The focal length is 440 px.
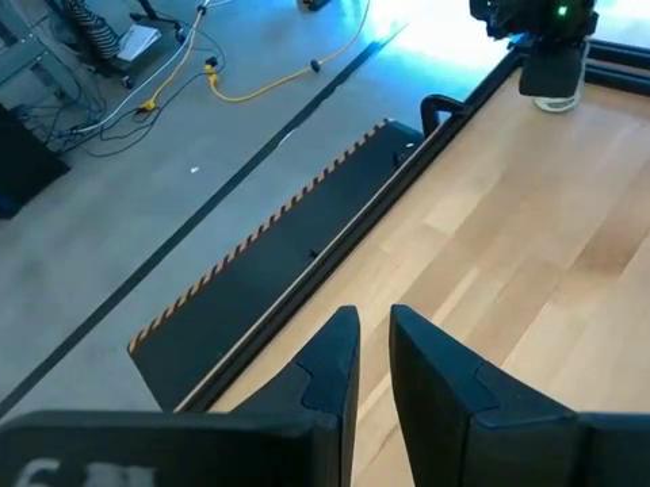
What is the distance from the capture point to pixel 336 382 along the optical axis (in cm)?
6.6

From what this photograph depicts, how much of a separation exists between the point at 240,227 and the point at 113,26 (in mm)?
2298

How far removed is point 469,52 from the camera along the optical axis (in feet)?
7.163

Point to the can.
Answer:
(557, 103)

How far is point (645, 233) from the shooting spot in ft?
1.665

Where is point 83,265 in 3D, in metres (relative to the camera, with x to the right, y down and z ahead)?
(-1.150, 0.107, 2.083)

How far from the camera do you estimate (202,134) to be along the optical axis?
241.5 cm

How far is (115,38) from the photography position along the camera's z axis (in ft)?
9.913

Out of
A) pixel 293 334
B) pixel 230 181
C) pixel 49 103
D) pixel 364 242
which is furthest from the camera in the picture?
pixel 49 103

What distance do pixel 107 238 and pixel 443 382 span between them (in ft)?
7.679

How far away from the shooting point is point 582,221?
539 millimetres

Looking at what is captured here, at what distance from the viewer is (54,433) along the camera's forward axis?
0.035 meters

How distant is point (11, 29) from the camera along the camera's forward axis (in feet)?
8.356

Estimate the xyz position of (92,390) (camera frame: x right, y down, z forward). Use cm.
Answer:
(-88.4, 56.0, 165.9)

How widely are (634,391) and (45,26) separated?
149.34 inches

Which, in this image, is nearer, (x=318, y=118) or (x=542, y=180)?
(x=542, y=180)

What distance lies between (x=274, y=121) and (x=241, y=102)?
31.5 cm

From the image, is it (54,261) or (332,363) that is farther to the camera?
(54,261)
